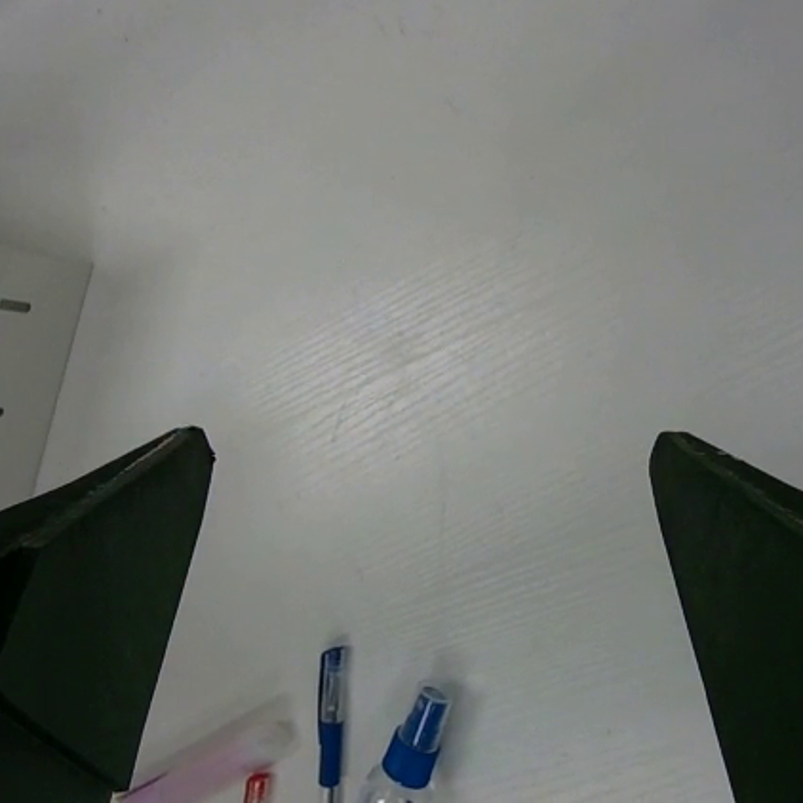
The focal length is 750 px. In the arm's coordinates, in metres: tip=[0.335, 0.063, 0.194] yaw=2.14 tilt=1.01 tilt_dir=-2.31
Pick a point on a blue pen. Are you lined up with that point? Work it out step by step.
Blue pen: at (332, 678)
Spot straight below the gripper: (603, 433)
Error right in the picture ≈ -0.131 m
Error up in the picture ≈ -0.118 m
Picture right, in the arm's axes = (cos(yaw), sin(yaw)) = (cos(2.14), sin(2.14)) = (-0.539, 0.842)
Picture up, in the arm's axes = (-sin(yaw), cos(yaw)) = (-0.842, -0.539)
Move = error right * picture right + error up * picture up = -0.131 * (-0.539, 0.842) + (-0.118) * (-0.842, -0.539) = (0.170, -0.047) m
Goal = tip + move = (0.335, 0.063) + (0.170, -0.047) = (0.505, 0.016) m
Length of the move = sqrt(0.170^2 + (-0.047)^2) = 0.176 m
Lined up (within 0.02 m)? 0.176 >= 0.02, so no
